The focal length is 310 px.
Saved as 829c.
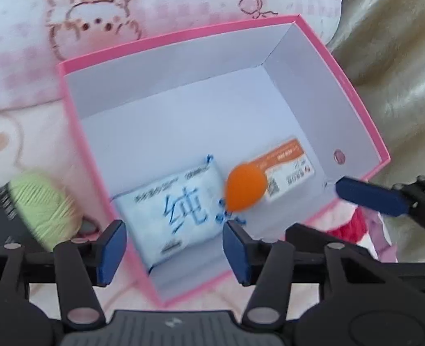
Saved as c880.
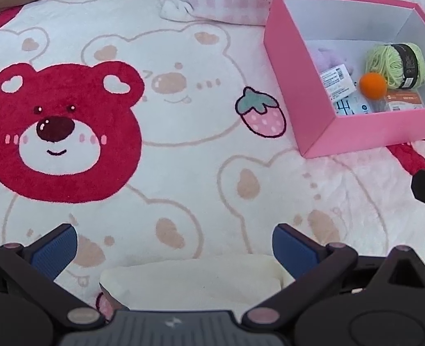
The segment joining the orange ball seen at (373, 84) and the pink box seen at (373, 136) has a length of 3.2 inches.
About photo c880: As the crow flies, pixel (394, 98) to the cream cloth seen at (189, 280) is 15.0 inches.
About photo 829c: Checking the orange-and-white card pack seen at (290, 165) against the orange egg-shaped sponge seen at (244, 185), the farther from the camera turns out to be the orange-and-white card pack.
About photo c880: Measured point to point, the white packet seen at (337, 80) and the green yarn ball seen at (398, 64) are 4.6 inches apart.
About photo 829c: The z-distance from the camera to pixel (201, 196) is 12.2 inches.
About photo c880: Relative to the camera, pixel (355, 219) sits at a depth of 14.0 inches.
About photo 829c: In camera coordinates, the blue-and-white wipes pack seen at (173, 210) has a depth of 11.7 inches.
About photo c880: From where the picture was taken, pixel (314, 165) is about 14.9 inches away.
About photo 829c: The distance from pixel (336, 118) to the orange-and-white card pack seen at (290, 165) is 3.4 inches.
